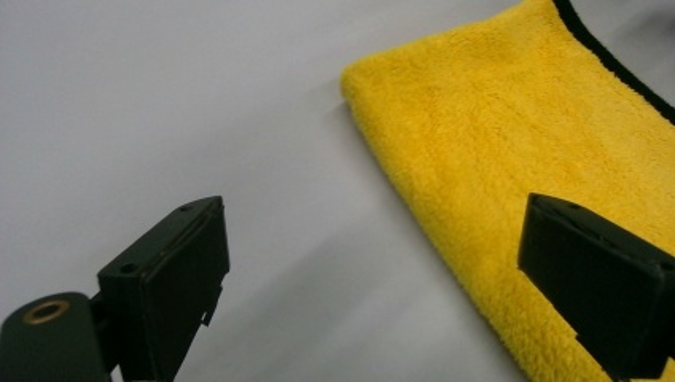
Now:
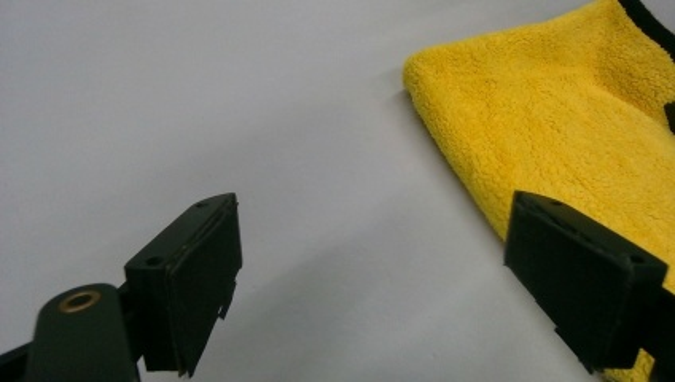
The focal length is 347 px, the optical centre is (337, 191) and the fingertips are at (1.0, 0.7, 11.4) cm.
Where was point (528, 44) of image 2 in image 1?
[472, 44]
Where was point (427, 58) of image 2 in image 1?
[364, 69]
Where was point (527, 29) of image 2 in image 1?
[469, 28]
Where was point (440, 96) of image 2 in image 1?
[378, 110]
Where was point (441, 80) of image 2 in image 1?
[380, 92]
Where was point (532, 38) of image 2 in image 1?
[475, 38]
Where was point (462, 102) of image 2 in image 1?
[403, 115]
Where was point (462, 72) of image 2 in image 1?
[402, 81]
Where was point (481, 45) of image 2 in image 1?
[421, 50]
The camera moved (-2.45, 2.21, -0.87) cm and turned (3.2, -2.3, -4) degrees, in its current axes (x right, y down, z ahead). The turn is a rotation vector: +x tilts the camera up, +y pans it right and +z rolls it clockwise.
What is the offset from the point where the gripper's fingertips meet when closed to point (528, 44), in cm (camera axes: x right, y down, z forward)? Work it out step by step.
Same point in image 1: (472, 44)
Lens distortion: small
Without the rotation = (472, 44) rotated by (-3.2, 2.3, 4) degrees = (495, 74)
Disparity in x = 495 - 528 = -33 px
Pixels from centre = 495 - 337 = 158 px
Depth = (focal length * move right - pixels from centre * move ahead) / disparity = (347 * (-2.45) - 158 * (-0.87)) / (-33) = (-850.15 - (-137.46)) / (-33) = -712.69 / (-33) = 21.6 cm
Right of the camera = (x - centre x) * depth / focal length = (528 - 337) * 21.6 / 347 = 11.9 cm
Down from the camera = (y - centre y) * depth / focal length = (44 - 191) * 21.6 / 347 = -9.2 cm
Offset = (right, down, depth) - fingertips = (11.9, -9.2, 21.6) - (1.0, 0.7, 11.4) = (10.9, -9.9, 10.2) cm
Between the fingers? no
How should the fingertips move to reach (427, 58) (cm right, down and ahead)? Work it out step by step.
Same point in image 1: (364, 69)
Lens distortion: small
Without the rotation = (364, 69) rotated by (-3.2, 2.3, 4) degrees = (385, 93)
Disparity in x = 385 - 427 = -42 px
Pixels from centre = 385 - 337 = 48 px
Depth = (focal length * move right - pixels from centre * move ahead) / disparity = (347 * (-2.45) - 48 * (-0.87)) / (-42) = (-850.15 - (-41.76)) / (-42) = -808.39 / (-42) = 19.2 cm
Right of the camera = (x - centre x) * depth / focal length = (427 - 337) * 19.2 / 347 = 5.0 cm
Down from the camera = (y - centre y) * depth / focal length = (58 - 191) * 19.2 / 347 = -7.4 cm
Offset = (right, down, depth) - fingertips = (5.0, -7.4, 19.2) - (1.0, 0.7, 11.4) = (4.0, -8.1, 7.8) cm
Between the fingers? no
